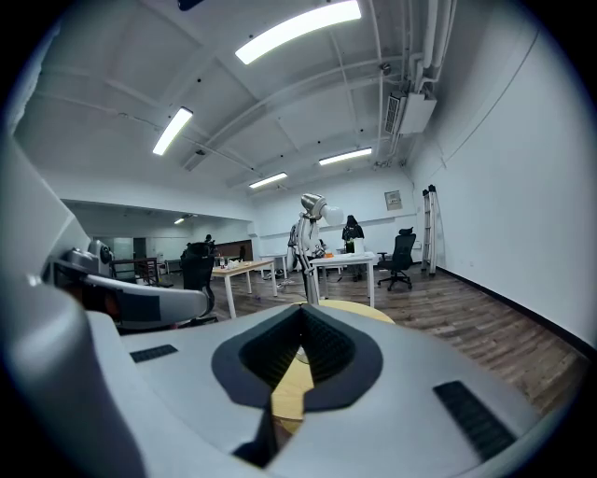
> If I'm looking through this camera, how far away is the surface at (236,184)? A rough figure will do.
It's about 4.50 m away.
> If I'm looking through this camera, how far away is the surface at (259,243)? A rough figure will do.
It's about 5.71 m away.
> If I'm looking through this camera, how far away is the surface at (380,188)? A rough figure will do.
It's about 3.79 m away.
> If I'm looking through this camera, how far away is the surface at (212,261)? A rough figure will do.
It's about 1.60 m away.
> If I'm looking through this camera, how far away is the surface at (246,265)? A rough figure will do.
It's about 2.29 m away.
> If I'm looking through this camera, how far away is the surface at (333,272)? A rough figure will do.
It's about 4.19 m away.
